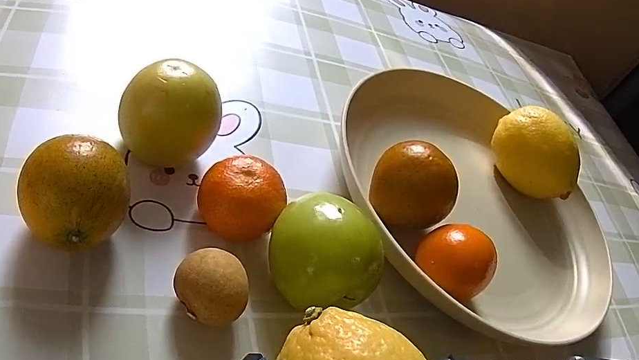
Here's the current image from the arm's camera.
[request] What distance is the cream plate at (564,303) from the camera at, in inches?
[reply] roughly 11 inches
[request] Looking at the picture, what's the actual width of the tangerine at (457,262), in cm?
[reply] roughly 4 centimetres
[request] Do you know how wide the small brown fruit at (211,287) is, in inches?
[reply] roughly 1 inch
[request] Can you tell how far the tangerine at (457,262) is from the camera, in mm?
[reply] roughly 224 millimetres
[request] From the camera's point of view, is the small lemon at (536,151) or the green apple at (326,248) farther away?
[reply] the small lemon
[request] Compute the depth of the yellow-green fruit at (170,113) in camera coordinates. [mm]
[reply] roughly 192 millimetres
